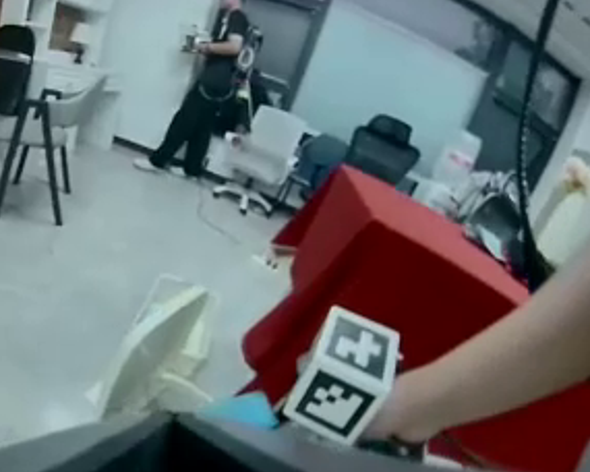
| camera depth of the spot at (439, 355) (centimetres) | 45 |
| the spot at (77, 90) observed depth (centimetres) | 181 |
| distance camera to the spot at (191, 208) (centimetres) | 220 |
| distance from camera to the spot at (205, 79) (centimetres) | 238 |
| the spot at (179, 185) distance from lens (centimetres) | 252 |
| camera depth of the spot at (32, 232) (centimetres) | 111 |
